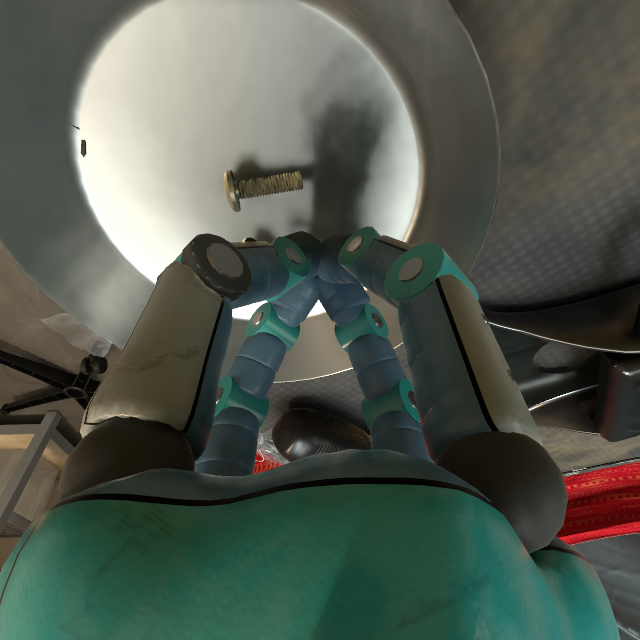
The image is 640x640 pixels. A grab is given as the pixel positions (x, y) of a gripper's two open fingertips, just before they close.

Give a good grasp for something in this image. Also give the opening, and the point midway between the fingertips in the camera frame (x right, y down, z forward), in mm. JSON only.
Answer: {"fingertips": [[193, 179], [339, 181]], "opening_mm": 49, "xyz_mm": [-18, -47, 121]}

